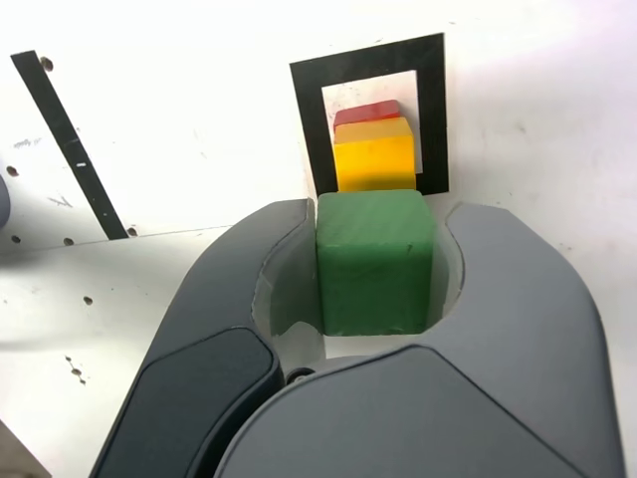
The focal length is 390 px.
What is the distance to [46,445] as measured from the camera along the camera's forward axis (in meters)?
0.52

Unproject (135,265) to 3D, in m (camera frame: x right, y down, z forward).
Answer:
(-0.162, 0.023, 0.349)

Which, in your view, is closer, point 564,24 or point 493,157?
point 564,24

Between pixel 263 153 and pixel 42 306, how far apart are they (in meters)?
0.29

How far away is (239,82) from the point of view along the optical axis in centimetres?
26.1

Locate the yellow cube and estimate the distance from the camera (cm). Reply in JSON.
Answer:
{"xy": [375, 157], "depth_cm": 19.6}

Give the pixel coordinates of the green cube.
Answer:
(375,261)

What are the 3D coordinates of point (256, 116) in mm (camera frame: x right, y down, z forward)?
(-41, -86, 272)

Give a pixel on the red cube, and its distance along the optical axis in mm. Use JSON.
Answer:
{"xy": [367, 111], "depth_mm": 249}

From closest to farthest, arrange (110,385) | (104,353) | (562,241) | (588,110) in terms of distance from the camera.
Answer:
(588,110) → (562,241) → (104,353) → (110,385)

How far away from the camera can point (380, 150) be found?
19.4 centimetres

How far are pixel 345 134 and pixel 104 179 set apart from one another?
211mm

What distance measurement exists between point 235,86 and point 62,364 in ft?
1.23

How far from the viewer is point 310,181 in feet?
0.96

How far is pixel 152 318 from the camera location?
1.249ft

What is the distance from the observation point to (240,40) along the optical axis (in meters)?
0.25

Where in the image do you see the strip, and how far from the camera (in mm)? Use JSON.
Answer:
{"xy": [70, 145], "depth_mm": 296}

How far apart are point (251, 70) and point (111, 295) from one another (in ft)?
0.83

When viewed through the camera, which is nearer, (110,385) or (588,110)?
(588,110)

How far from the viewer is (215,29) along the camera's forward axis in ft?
0.81

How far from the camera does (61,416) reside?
483 mm
